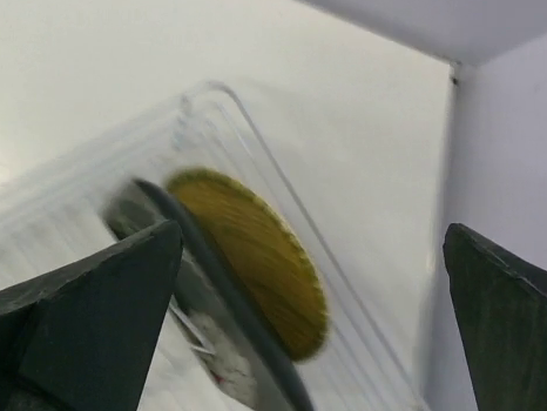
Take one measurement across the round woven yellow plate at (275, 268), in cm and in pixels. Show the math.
True size ~ 14.7 cm
Opposite edges: (198, 168), (324, 340)
Apparent size = sqrt((324 - 198)**2 + (340 - 168)**2) = 213 px
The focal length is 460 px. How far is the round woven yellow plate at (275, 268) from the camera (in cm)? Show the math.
Distance from the camera = focal length * true size / apparent size = 460 * 14.7 / 213 = 31.7 cm
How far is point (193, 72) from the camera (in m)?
0.445
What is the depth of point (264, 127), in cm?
47.2
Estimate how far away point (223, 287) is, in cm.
24.0
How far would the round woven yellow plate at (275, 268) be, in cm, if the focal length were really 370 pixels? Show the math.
Distance from the camera = focal length * true size / apparent size = 370 * 14.7 / 213 = 25.5 cm
